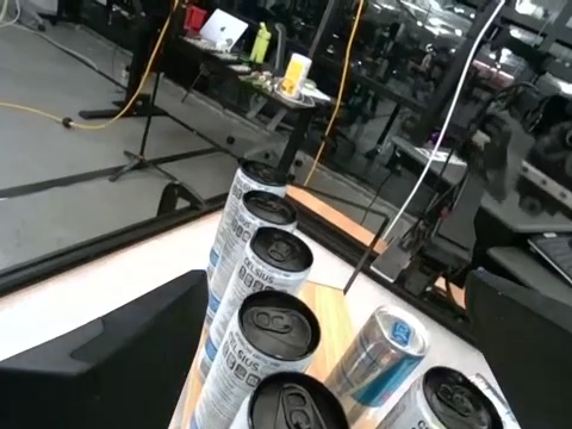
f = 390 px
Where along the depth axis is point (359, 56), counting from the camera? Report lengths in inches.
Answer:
I'd say 137.5in.
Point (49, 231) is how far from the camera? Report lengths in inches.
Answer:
Its depth is about 65.9in.
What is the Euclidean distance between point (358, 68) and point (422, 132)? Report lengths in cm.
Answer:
Roughly 262.1cm.
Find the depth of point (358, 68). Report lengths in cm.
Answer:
Close to 351.2cm.
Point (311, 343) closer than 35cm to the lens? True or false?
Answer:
True.
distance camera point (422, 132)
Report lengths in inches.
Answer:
It's 45.0in away.
